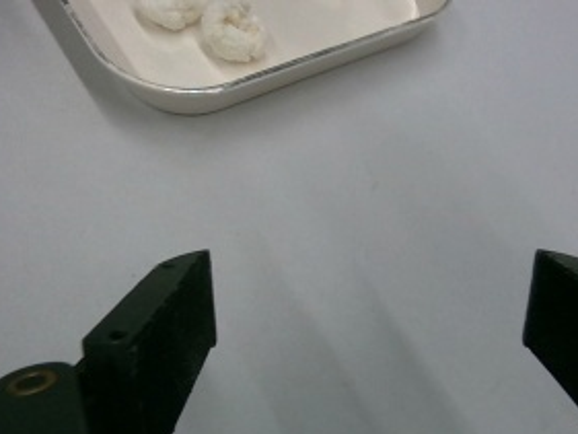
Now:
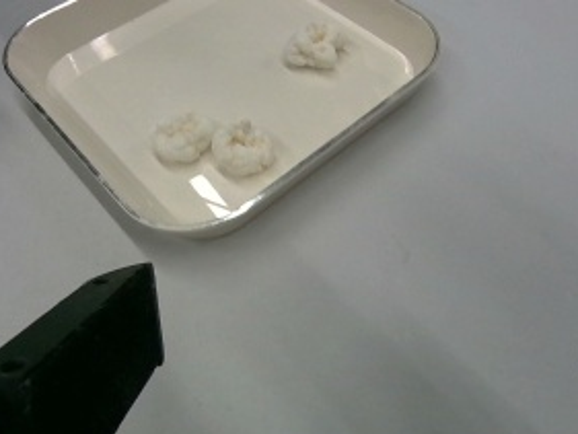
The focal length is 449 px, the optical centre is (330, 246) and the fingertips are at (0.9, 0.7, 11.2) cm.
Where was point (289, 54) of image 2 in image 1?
out of view
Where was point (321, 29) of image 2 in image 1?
out of view
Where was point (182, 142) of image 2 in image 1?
[168, 4]
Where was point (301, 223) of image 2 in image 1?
[277, 125]
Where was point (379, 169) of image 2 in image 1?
[365, 97]
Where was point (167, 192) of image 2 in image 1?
[140, 54]
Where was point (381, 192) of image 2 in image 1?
[363, 119]
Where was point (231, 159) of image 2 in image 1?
[220, 37]
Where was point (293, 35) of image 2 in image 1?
out of view
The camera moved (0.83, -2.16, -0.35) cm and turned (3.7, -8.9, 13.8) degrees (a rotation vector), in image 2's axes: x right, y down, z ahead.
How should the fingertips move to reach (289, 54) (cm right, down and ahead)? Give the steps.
Same point in image 1: out of view, so can't triangulate
Depth ≈ 20.3 cm
Right of the camera = (x - centre x) × depth / focal length = (289 - 330) × 20.3 / 449 = -1.9 cm
Down from the camera = (y - centre y) × depth / focal length = (54 - 246) × 20.3 / 449 = -8.7 cm
Offset = (right, down, depth) - fingertips = (-1.9, -8.7, 20.3) - (0.9, 0.7, 11.2) = (-2.8, -9.4, 9.1) cm
Is that point where the fingertips would close? no
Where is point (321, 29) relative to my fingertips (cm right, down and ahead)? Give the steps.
Same point in image 1: out of view, so can't triangulate
Depth ≈ 20.4 cm
Right of the camera = (x - centre x) × depth / focal length = (321 - 330) × 20.4 / 449 = -0.4 cm
Down from the camera = (y - centre y) × depth / focal length = (29 - 246) × 20.4 / 449 = -9.9 cm
Offset = (right, down, depth) - fingertips = (-0.4, -9.9, 20.4) - (0.9, 0.7, 11.2) = (-1.3, -10.6, 9.2) cm
Is that point where the fingertips would close? no
